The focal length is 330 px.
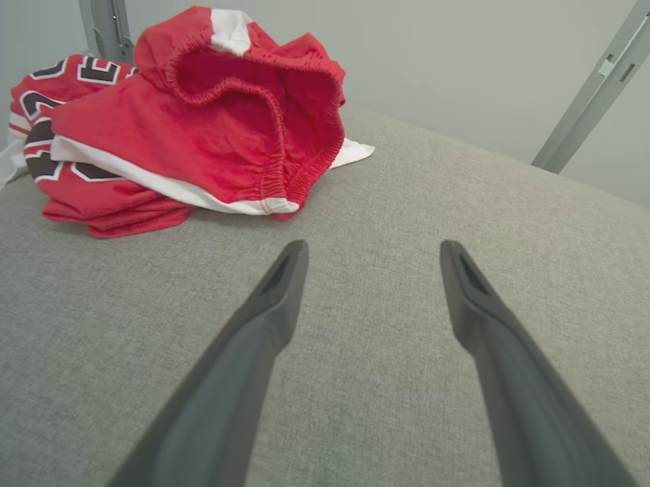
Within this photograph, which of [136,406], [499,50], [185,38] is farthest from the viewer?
[499,50]

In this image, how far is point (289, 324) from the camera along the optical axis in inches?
3.39

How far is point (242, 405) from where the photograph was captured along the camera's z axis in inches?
2.60

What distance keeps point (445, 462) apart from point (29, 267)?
0.861 ft

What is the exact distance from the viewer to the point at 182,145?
0.764ft

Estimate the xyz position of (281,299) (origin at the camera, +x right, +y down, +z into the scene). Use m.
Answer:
(-0.010, 0.014, 0.082)

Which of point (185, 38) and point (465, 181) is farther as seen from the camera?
point (465, 181)

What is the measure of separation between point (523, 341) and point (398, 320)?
0.494 feet

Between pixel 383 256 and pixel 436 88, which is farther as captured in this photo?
pixel 436 88

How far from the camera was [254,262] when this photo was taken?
0.23 metres

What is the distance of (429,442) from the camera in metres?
0.17

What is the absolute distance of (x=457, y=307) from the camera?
8.4cm

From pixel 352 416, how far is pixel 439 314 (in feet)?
0.29

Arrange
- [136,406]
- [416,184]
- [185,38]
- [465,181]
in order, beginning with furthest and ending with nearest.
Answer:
[465,181]
[416,184]
[185,38]
[136,406]

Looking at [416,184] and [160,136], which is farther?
[416,184]

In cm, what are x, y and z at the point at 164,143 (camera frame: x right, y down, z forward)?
(-10.6, -6.7, 22.8)

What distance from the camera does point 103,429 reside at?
16.4cm

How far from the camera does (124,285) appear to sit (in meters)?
0.21

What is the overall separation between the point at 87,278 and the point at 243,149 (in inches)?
4.90

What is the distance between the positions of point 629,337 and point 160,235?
0.35 m

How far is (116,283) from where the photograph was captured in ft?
0.68

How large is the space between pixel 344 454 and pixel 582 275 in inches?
9.84

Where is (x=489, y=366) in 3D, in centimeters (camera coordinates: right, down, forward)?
(3.5, 2.7, 6.8)
